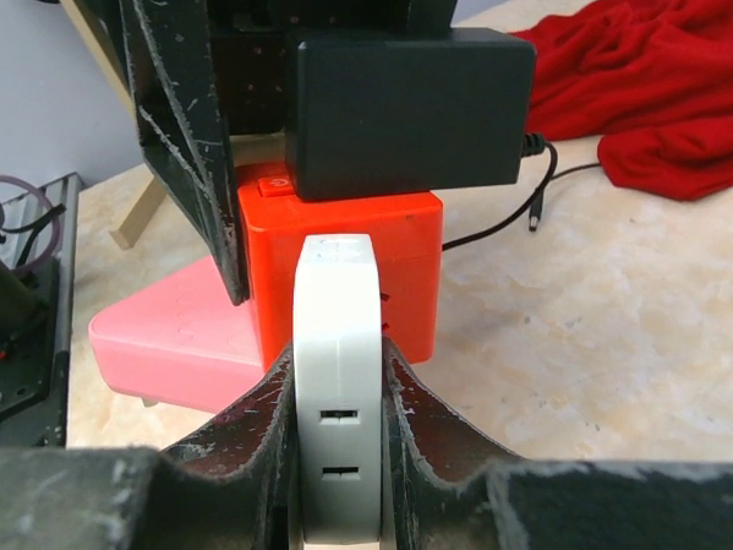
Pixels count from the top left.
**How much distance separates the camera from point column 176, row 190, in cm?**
20.3 centimeters

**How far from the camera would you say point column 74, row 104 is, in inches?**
25.3 inches

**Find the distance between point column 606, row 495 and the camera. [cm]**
3.4 centimeters

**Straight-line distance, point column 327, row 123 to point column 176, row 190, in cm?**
8.5 centimeters

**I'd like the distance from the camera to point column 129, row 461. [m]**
0.036 meters

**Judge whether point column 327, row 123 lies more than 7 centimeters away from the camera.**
yes

